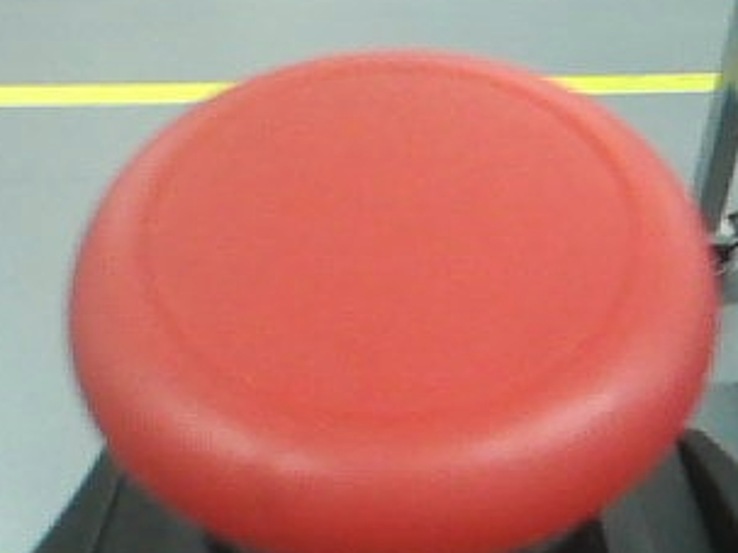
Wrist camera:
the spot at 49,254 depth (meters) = 1.7
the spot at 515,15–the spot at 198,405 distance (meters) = 2.2
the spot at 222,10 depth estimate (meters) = 2.2
